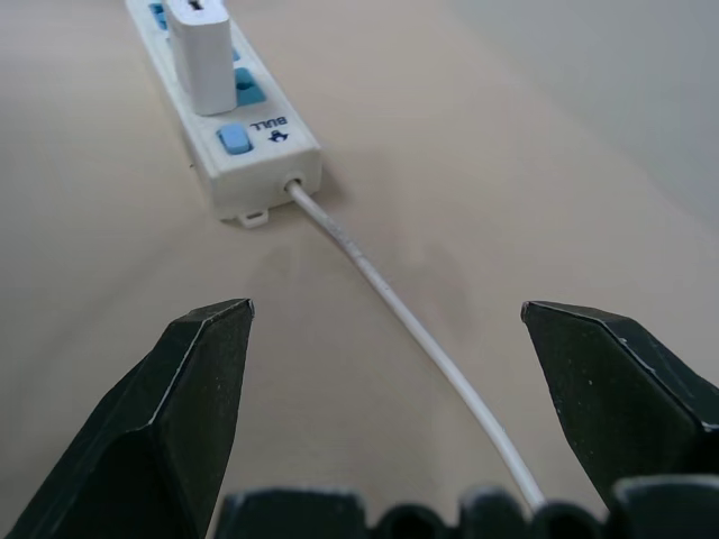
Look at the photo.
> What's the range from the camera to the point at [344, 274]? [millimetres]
230 mm, roughly.
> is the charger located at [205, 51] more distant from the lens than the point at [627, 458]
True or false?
True.
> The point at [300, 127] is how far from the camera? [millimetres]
I'd estimate 229 mm.
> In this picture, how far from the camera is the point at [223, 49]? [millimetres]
Somewhere near 203 mm.
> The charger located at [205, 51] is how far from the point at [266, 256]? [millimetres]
roughly 100 mm
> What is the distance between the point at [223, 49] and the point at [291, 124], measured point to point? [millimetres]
Approximately 46 mm.
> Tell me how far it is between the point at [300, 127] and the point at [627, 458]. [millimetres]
Straight line: 202 mm.
